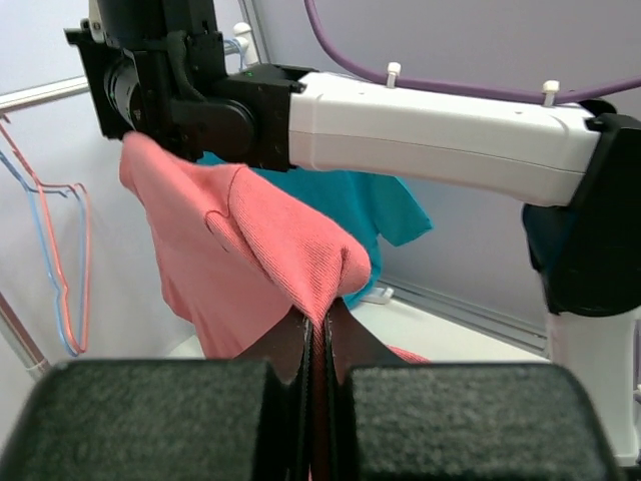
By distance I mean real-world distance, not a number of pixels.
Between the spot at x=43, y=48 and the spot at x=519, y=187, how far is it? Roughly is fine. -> 73 centimetres
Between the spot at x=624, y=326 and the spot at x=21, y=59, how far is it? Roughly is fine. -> 83 centimetres
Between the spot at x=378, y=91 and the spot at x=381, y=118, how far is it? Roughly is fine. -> 2 centimetres
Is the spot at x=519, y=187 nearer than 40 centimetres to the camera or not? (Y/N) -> Y
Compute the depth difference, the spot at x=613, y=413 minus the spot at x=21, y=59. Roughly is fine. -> -27 centimetres
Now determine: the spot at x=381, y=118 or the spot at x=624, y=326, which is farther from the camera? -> the spot at x=624, y=326
